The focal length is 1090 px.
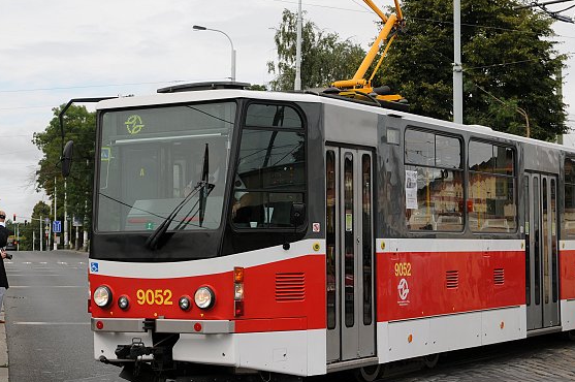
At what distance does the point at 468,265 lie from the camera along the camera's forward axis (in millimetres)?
14020

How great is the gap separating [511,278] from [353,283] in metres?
4.31

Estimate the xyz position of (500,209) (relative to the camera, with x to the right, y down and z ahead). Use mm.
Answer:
(2899, 246, 15022)

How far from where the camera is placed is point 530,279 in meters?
15.8

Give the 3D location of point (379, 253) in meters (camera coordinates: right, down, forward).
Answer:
(1.01, 0.69, 12.07)

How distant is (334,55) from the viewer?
206 ft

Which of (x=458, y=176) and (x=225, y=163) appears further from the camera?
(x=458, y=176)

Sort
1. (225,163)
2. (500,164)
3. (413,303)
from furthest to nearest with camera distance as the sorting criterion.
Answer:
(500,164) → (413,303) → (225,163)

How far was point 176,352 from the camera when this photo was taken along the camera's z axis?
10.6 meters

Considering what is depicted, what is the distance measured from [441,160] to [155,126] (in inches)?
163

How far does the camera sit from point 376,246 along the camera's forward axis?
39.5 feet

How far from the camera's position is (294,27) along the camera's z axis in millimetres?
63689

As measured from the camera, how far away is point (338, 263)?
448 inches

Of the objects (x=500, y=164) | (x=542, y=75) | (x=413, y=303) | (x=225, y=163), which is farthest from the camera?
(x=542, y=75)

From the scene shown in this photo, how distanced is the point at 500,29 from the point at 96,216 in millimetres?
31457

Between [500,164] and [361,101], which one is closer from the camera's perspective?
[361,101]

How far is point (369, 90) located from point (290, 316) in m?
4.52

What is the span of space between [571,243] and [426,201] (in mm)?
4950

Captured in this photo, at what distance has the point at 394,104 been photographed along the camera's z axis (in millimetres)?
14024

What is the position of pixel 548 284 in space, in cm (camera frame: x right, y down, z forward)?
(388, 139, 1640)

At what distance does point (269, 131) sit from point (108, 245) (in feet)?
6.60

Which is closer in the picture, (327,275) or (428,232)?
(327,275)

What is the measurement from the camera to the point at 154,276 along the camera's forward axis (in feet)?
35.0
